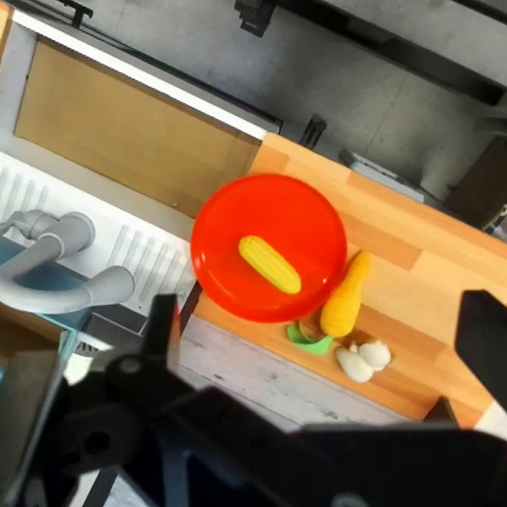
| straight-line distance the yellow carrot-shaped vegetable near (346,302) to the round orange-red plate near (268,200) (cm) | 15.2 |
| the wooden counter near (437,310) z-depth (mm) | 634 |
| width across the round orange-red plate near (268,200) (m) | 0.187 |
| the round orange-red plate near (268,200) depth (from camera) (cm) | 61.1 |
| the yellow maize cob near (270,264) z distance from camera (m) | 0.620 |
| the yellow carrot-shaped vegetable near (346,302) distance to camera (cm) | 61.1 |
